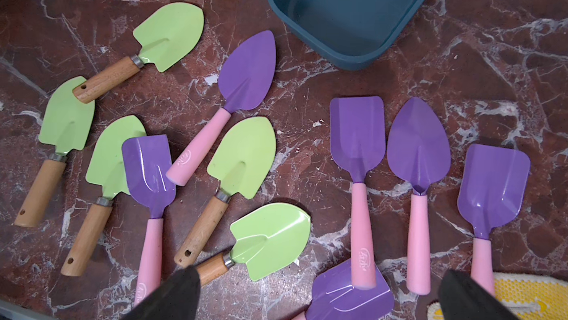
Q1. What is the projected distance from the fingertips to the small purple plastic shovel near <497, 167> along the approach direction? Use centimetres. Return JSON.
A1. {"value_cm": 18.6}

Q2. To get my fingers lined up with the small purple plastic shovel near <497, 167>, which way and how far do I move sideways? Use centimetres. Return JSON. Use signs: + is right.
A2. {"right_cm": 20.4}

